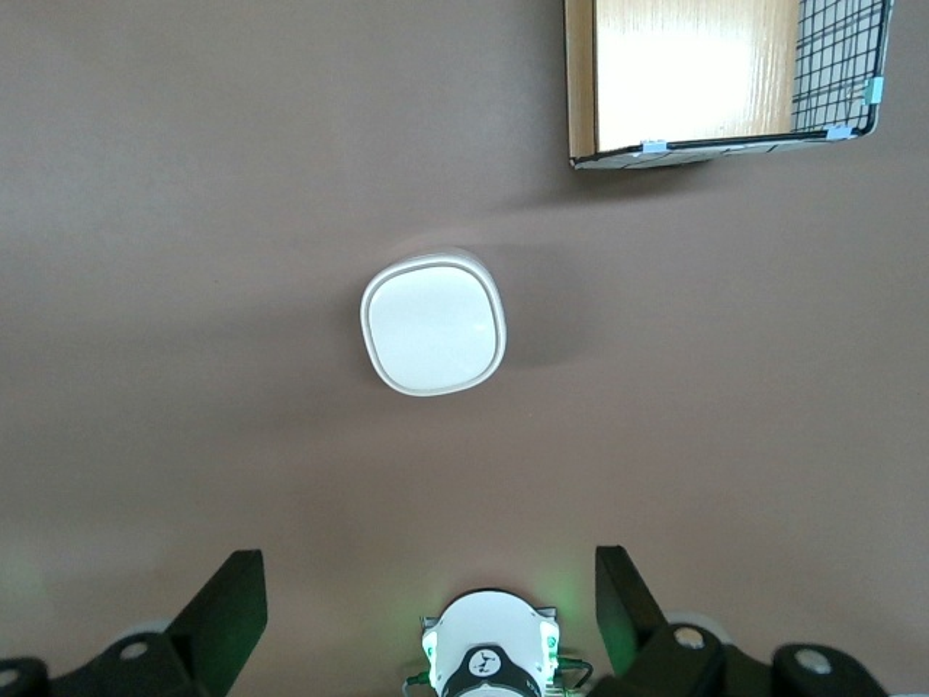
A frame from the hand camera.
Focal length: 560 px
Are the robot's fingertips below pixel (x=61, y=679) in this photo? no
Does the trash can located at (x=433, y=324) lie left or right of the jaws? left
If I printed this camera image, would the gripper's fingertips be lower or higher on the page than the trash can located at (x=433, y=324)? lower
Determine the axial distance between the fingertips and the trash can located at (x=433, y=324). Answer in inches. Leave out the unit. 14.8
